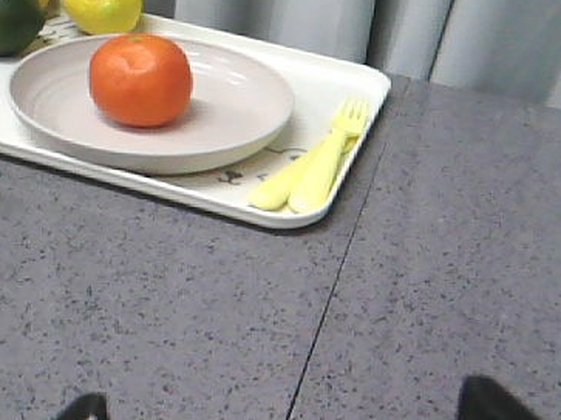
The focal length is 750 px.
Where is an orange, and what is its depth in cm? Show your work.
Position in the image: (139, 70)
Opposite edges: (90, 80), (192, 80)
Size in pixels = 192 - 90 = 102 px
Real size ≈ 6.8 cm
Depth = focal length · real size / size in pixels = 750 · 6.8 / 102 = 50.0 cm
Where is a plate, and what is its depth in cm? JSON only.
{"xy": [240, 105], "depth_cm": 58.3}
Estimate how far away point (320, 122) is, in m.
0.58
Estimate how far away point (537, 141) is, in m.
0.60
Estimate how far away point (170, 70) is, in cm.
50.9
